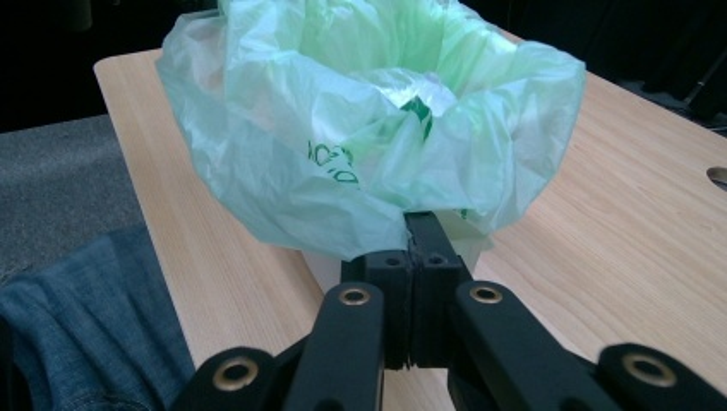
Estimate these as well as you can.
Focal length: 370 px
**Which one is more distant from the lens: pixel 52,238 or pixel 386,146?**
Pixel 52,238.

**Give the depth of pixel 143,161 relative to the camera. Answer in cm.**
34.6 cm.

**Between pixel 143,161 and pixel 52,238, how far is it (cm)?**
95.6 cm.

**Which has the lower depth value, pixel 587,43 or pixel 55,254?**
Pixel 55,254.

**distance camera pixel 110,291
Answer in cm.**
32.4 cm.

